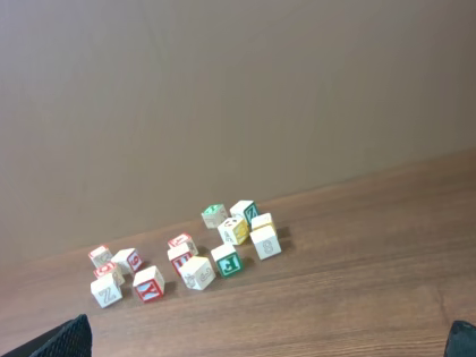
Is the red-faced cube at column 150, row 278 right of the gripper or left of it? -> That's left.
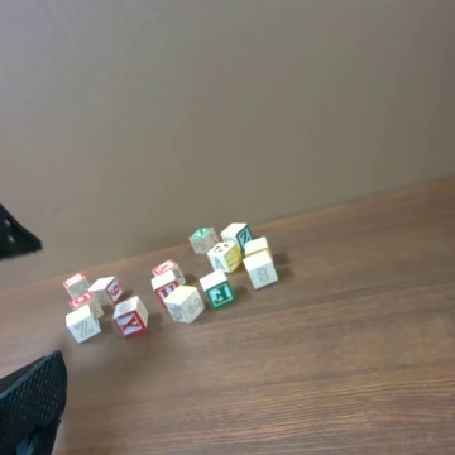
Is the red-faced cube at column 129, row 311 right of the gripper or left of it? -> That's left.
